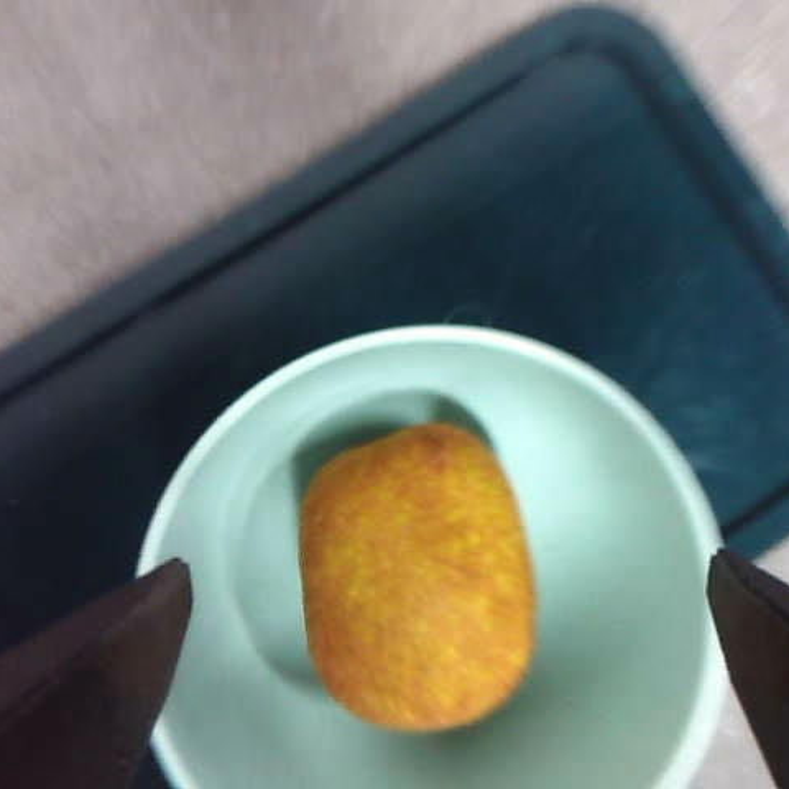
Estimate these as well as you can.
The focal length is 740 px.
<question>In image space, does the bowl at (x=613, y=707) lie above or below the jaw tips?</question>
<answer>below</answer>
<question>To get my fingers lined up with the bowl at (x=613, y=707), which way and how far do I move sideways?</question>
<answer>right 3.7 centimetres</answer>
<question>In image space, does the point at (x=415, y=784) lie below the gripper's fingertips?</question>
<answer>yes</answer>
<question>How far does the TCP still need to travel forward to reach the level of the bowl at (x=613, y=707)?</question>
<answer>3.4 centimetres</answer>
